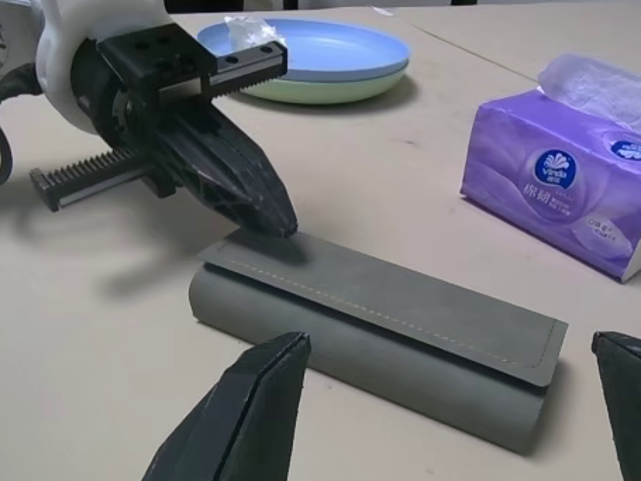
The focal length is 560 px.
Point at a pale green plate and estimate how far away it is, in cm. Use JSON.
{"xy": [320, 90], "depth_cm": 44.4}
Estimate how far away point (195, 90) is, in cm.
24.1
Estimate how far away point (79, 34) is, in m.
0.231
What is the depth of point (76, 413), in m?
0.198
